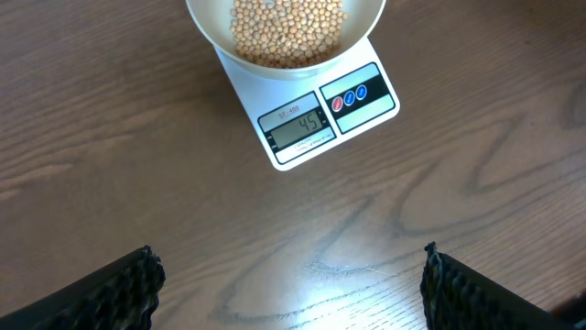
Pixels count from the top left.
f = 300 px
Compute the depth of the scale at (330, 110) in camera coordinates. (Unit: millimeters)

314 millimeters

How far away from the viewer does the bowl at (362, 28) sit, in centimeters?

25.1 centimeters

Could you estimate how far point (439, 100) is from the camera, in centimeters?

33.6 centimeters

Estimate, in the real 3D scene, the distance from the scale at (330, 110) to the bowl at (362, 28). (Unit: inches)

3.5 inches

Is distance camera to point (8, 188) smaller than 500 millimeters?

Yes

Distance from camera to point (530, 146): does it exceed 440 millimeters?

No

